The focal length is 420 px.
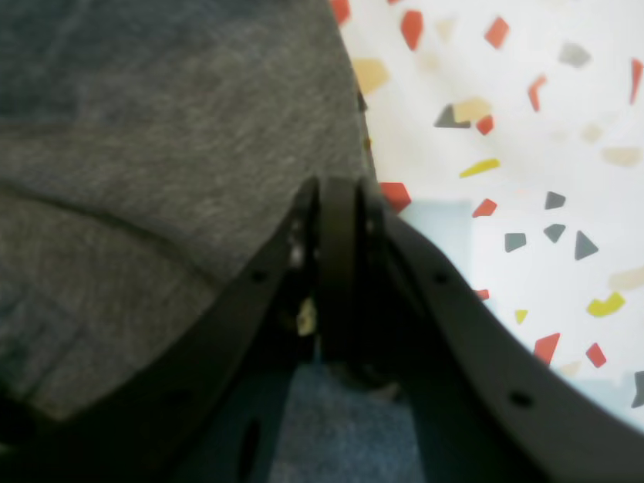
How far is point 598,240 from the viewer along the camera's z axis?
14.3 cm

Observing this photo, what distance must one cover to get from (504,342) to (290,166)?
0.09 m

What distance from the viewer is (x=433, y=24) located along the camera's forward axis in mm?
134

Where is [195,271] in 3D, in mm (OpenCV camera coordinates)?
(-40, 10, 138)

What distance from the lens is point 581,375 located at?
0.498 ft

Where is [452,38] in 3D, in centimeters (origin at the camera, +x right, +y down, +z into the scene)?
(4.2, -6.5, 13.4)

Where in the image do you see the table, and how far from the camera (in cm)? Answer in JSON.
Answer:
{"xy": [625, 161], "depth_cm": 13.7}

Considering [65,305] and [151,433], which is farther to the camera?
[65,305]

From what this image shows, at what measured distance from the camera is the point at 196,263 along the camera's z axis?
13.7 centimetres

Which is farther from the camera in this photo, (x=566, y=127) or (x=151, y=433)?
(x=566, y=127)

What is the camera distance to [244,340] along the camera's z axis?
69 millimetres

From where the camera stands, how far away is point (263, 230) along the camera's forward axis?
13.3 cm

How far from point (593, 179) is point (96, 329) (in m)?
0.17

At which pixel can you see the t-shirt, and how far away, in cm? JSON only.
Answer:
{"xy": [86, 161], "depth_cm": 13.3}

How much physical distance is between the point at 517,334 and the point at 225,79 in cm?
13.2

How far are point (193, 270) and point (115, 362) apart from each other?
1.61 inches

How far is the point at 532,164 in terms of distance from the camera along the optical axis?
0.14m

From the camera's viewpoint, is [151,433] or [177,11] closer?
[151,433]

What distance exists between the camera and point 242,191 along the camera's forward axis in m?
0.13
